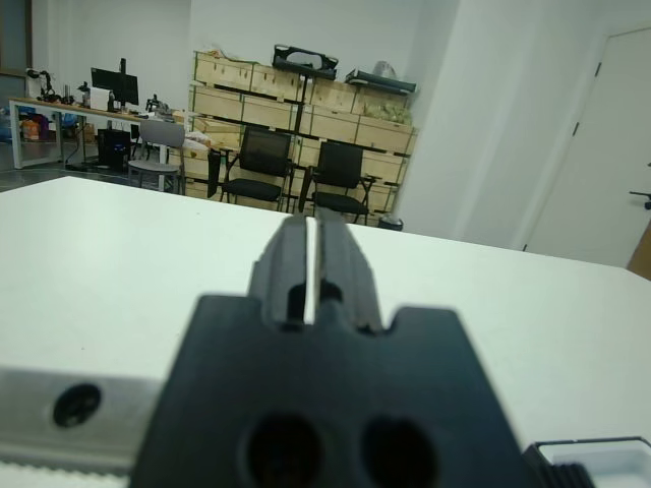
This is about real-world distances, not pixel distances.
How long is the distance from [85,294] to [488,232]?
2.74m

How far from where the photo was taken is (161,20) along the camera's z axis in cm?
310.3

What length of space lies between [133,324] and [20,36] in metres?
4.85

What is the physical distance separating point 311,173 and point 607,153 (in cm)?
189.5

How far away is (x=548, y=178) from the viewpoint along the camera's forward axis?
2.26 meters

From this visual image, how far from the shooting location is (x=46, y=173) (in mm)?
2841

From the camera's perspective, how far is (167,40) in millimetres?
3160

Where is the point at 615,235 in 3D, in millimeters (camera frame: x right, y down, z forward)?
(1774, -59, 1686)

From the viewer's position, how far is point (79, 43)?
10.510 ft

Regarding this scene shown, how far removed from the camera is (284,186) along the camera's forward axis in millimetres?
2512

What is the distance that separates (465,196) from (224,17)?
2613 millimetres

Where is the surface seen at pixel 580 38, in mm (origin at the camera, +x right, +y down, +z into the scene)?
(1855, -1414, 1955)

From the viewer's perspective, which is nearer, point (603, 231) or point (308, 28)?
point (603, 231)

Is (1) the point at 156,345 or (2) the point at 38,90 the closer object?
(1) the point at 156,345

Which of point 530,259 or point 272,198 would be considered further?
point 272,198

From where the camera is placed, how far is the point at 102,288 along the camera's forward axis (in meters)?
0.29

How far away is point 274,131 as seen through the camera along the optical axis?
234.8 centimetres
